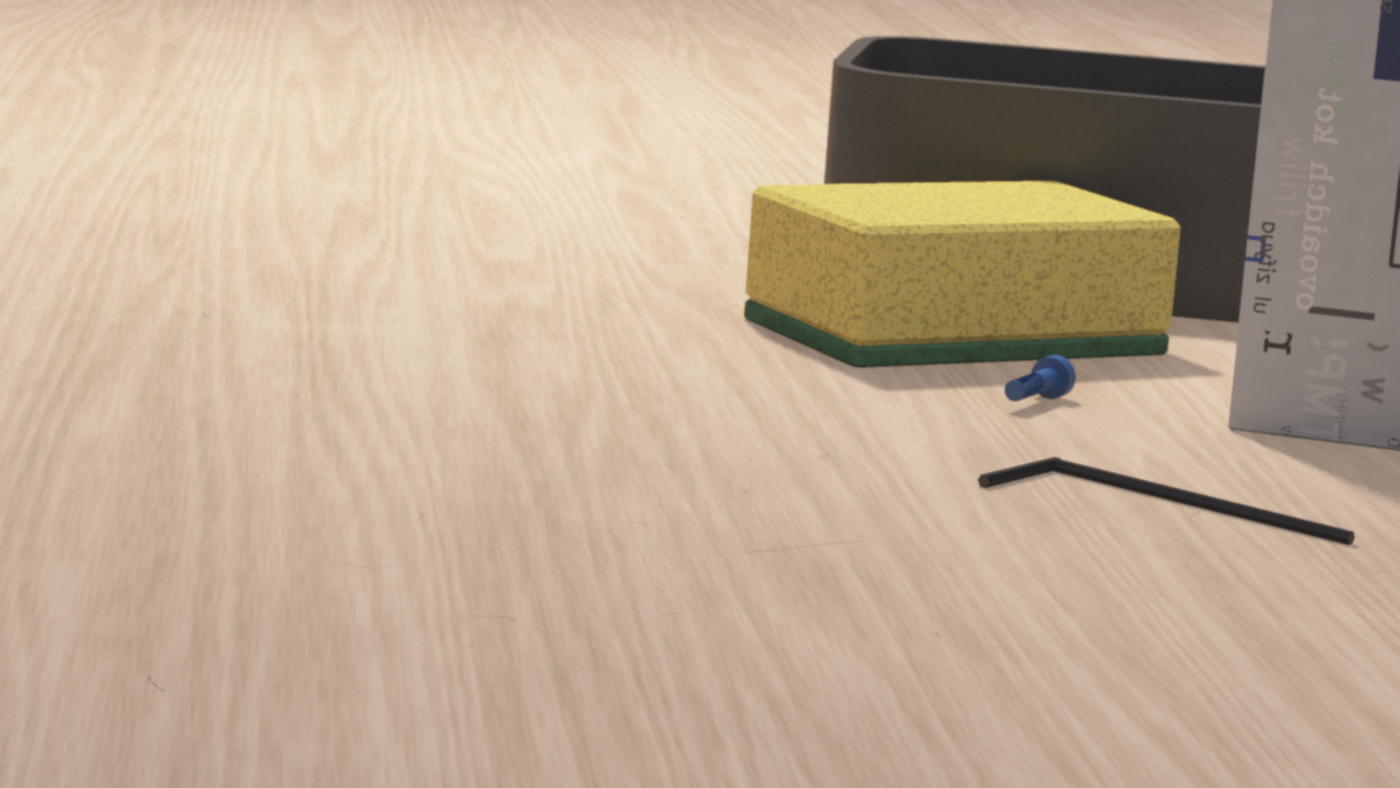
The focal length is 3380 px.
Guess how far the bolt at (1043, 380) is from the lens. In centimeters, please.

Looks like 89.3 cm.

How distant is the sponge at (959, 272) from the bolt at (1043, 380)? In centimeters, please.

Just about 5.4 cm.

What's the camera depth reading for the sponge at (959, 272)? In centimeters, please.

Maybe 93.3 cm.

How far does the hex key at (1167, 495) sit from pixel (215, 9)? In centimeters, please.

roughly 93.7 cm

Need depth of pixel (913, 323) from the camera. In centimeters, please.

Somewhere near 93.0 cm.

what depth is pixel (1243, 218) at
In centimeters, please.

Estimated at 102.1 cm.

